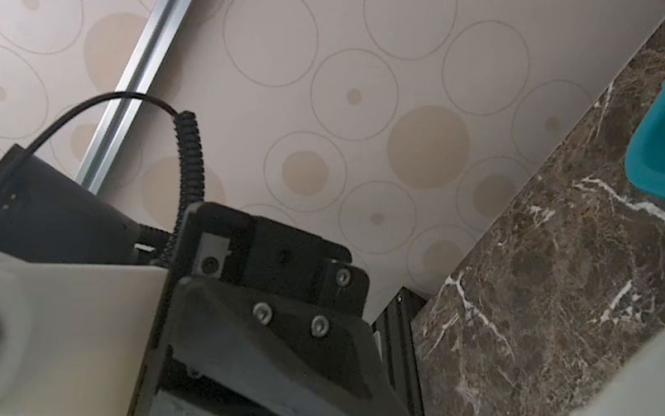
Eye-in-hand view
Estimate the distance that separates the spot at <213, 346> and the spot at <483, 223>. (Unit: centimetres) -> 61.9
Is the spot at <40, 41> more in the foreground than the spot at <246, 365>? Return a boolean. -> false
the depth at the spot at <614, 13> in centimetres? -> 61.0
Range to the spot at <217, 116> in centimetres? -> 68.0
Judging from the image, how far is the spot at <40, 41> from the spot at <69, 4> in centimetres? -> 5.5
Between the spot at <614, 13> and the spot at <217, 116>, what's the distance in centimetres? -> 47.2
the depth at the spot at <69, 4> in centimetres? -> 63.0
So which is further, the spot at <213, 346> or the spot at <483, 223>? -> spot at <483, 223>
